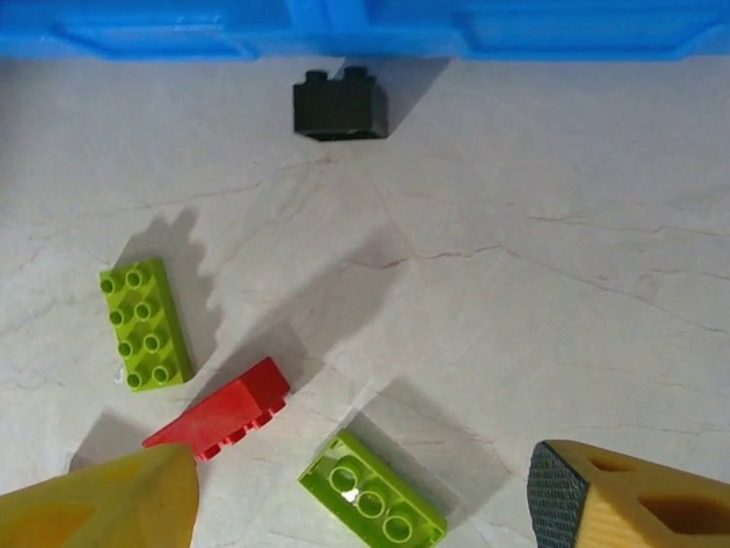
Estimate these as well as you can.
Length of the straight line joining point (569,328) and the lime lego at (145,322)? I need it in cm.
19.5 centimetres
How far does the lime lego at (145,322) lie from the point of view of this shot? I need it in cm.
25.8 centimetres
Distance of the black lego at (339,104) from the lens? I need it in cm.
20.1 centimetres
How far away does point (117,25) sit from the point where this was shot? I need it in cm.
19.2 centimetres
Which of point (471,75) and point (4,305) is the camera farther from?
point (4,305)
